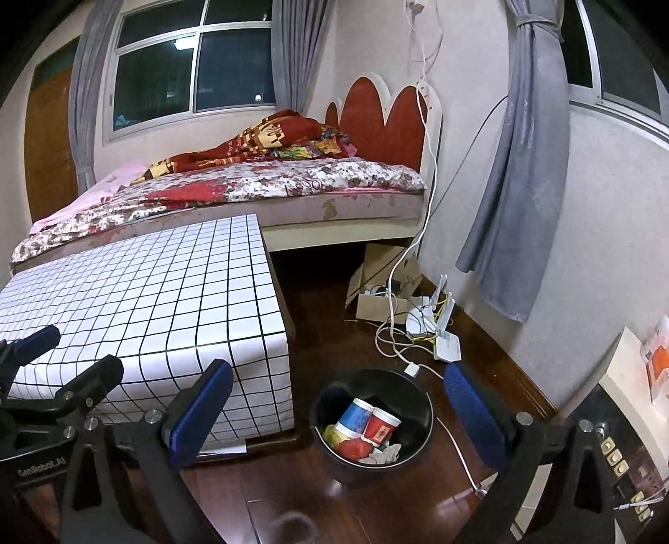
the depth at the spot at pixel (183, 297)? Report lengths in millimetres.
The depth is 376 millimeters.
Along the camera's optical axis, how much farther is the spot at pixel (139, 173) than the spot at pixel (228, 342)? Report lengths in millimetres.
868 millimeters farther.
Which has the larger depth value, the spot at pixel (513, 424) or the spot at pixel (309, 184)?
It would be the spot at pixel (309, 184).
